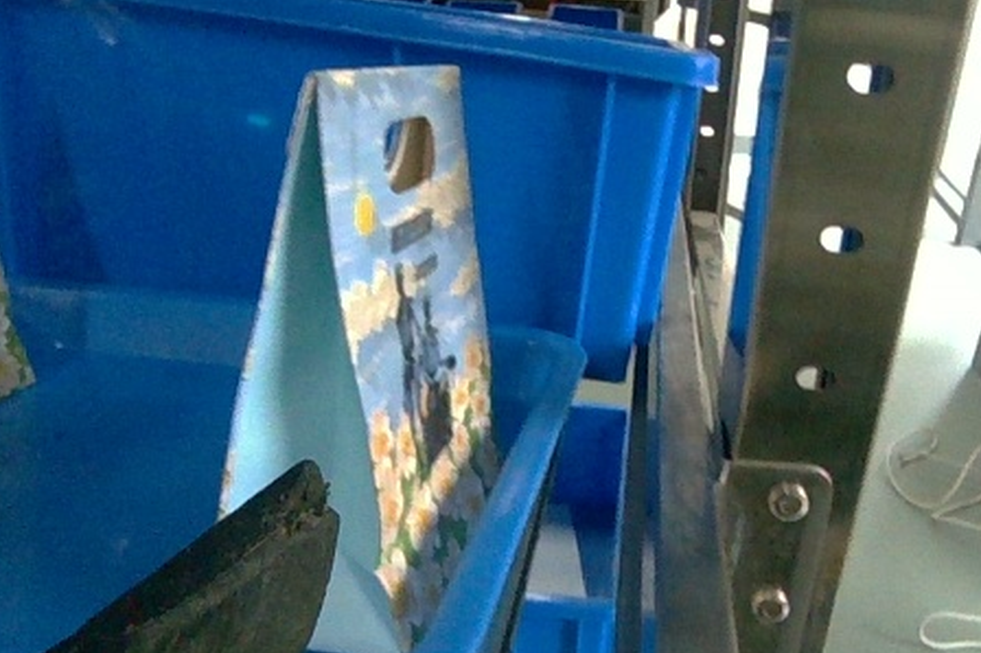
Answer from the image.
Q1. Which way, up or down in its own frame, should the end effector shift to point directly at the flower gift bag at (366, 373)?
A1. down

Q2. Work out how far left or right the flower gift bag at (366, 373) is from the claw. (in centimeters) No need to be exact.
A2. 7 cm to the left

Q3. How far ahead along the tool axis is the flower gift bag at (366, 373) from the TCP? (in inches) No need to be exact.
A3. 4 in

